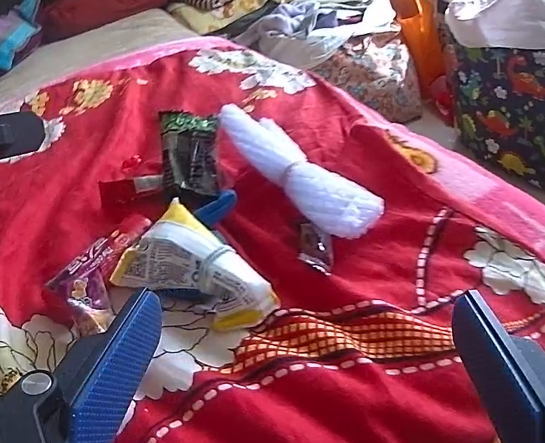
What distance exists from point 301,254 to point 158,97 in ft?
1.323

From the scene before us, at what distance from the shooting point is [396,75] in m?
1.393

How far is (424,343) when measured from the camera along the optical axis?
224 mm

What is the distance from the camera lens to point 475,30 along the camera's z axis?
940 mm

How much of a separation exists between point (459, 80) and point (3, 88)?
129.4 cm

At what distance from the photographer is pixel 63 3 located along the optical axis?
128.0 centimetres

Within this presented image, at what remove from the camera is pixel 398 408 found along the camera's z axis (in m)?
0.198

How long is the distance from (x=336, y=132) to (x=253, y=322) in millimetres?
214

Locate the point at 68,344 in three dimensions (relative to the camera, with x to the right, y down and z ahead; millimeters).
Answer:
(-127, 78, 240)

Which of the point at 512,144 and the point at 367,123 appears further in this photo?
the point at 512,144

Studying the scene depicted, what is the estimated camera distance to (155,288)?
271mm

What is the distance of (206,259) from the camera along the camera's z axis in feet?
0.815

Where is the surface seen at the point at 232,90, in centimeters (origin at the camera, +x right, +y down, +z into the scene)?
(-5.3, -16.7, 53.6)

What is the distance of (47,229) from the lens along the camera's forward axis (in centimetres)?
32.3

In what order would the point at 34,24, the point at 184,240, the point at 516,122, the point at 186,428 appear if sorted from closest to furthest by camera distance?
the point at 186,428, the point at 184,240, the point at 516,122, the point at 34,24

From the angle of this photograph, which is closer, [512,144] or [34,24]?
[512,144]

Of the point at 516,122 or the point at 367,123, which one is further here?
the point at 516,122

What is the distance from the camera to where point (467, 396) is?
201 mm

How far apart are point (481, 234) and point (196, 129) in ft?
0.758

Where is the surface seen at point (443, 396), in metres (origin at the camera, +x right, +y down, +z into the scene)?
(0.088, 0.095, 0.204)

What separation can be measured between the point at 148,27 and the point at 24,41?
429mm

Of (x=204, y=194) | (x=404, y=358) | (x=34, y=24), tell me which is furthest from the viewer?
(x=34, y=24)

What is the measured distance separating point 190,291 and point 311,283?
8.0 centimetres
